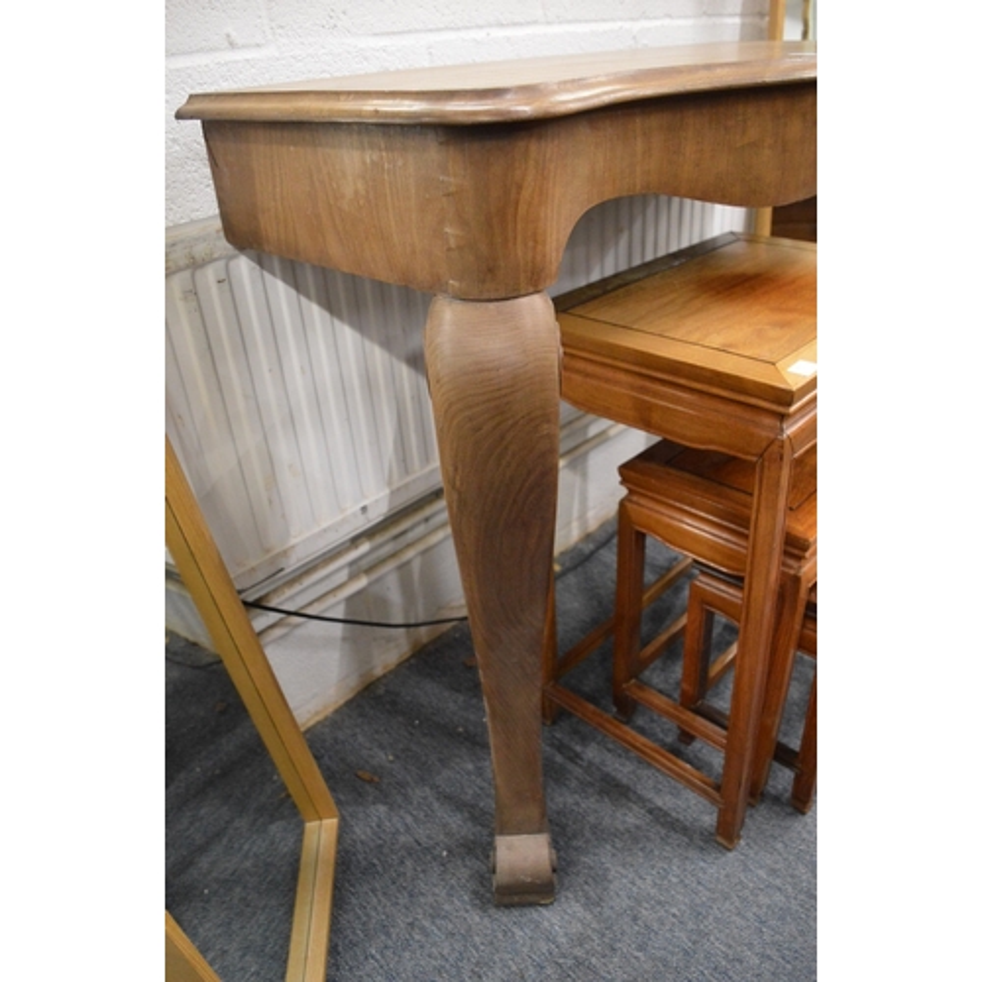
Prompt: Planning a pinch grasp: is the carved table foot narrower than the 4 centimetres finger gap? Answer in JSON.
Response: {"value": false}

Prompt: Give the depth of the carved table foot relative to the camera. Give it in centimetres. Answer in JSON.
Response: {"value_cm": 148.1}

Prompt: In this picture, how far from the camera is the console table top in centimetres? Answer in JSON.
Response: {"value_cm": 111.7}

